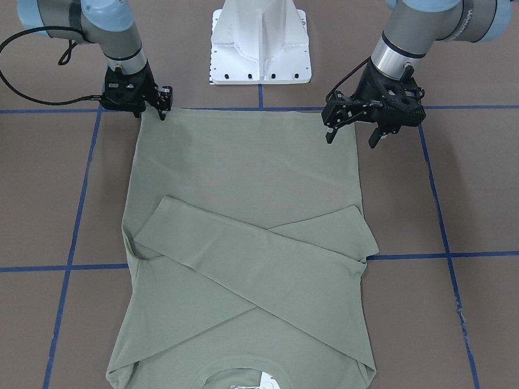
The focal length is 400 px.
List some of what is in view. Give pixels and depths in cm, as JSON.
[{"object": "olive green long-sleeve shirt", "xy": [248, 249], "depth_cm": 83.1}, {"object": "white paper hang tag", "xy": [269, 388], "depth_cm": 72.6}]
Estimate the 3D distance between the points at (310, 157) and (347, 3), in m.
0.557
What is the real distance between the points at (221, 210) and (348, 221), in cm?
28.1
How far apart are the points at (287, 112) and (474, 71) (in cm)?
53.3
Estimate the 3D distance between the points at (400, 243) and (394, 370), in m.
0.261
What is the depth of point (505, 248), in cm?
87.3
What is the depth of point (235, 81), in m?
1.019
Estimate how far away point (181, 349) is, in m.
0.741
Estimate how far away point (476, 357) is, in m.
0.772
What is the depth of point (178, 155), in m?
0.928
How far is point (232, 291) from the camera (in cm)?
79.9
